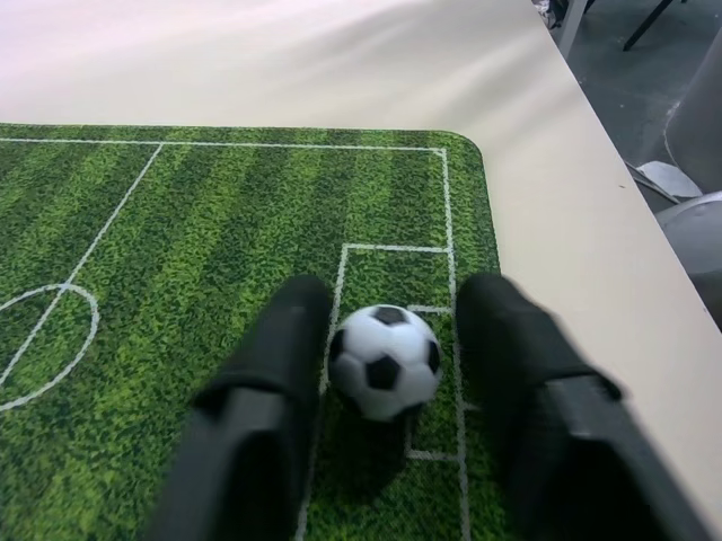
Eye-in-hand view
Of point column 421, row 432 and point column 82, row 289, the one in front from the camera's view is point column 421, row 432.
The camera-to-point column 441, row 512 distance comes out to 8.6 centimetres.
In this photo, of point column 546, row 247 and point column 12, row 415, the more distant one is point column 546, row 247.
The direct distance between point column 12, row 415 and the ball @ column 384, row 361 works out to 8.8 centimetres.
